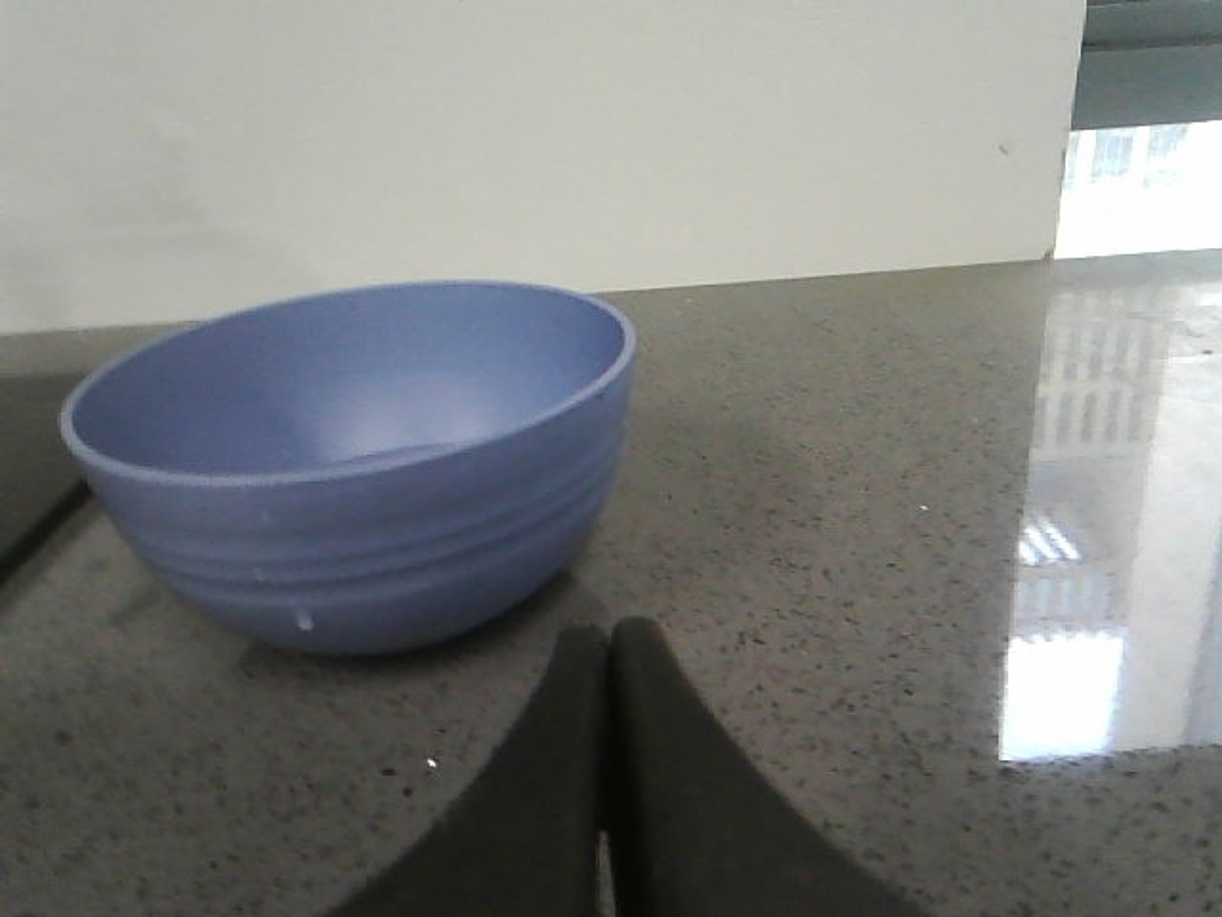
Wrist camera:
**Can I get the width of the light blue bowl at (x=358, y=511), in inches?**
Looks like 4.8 inches.

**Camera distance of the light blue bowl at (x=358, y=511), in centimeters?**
That's 19.5 centimeters.

